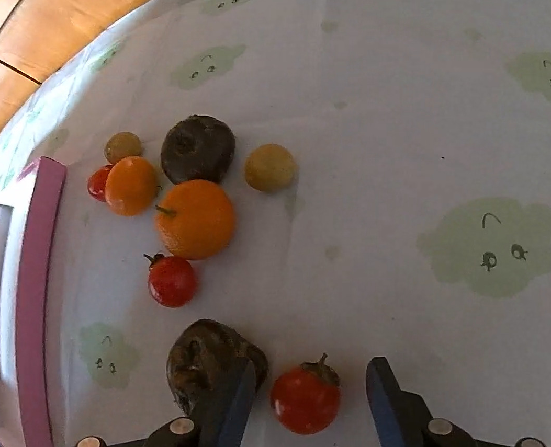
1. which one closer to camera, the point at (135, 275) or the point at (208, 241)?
the point at (208, 241)
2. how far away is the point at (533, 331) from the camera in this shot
9.6 cm
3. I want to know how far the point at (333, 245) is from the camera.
14.3 cm
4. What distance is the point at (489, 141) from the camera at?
12.7 cm
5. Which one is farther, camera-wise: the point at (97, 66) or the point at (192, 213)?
the point at (97, 66)
